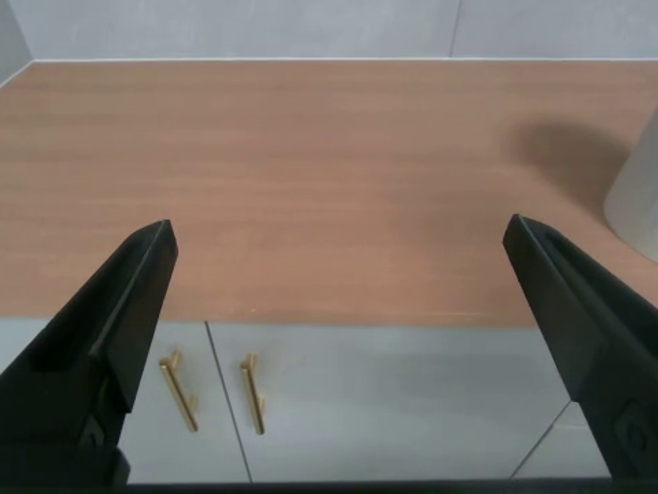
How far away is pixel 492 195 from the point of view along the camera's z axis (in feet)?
1.714

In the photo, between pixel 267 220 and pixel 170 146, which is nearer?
pixel 267 220

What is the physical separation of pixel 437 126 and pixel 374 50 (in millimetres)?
282

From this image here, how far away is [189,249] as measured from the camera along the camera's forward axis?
0.445 metres

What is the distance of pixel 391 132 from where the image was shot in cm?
62.8

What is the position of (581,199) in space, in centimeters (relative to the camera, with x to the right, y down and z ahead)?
(29.0, -5.5, 51.9)

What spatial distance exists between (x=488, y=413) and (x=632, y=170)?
0.321 meters

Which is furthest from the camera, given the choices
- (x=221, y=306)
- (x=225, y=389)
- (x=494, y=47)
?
(x=494, y=47)

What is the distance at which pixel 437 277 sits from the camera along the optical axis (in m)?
0.422

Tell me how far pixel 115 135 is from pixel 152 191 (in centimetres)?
16.1

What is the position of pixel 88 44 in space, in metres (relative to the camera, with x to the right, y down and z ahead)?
(-0.447, -0.377, 0.805)

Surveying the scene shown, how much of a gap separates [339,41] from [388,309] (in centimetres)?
60.6

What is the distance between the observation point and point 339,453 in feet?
2.170

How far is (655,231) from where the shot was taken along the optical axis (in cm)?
43.2

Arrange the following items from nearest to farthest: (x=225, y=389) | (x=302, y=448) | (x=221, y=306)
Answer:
(x=221, y=306)
(x=225, y=389)
(x=302, y=448)

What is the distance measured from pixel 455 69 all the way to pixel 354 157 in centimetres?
36.2

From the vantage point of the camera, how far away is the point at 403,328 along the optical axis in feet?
1.267

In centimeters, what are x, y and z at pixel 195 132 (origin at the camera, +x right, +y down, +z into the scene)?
(-18.8, -16.2, 62.0)

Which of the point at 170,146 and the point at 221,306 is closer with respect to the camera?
the point at 221,306

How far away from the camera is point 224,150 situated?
58.3 centimetres

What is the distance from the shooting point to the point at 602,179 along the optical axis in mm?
550

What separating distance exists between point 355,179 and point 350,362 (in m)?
0.218

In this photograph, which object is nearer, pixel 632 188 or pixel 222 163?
pixel 632 188
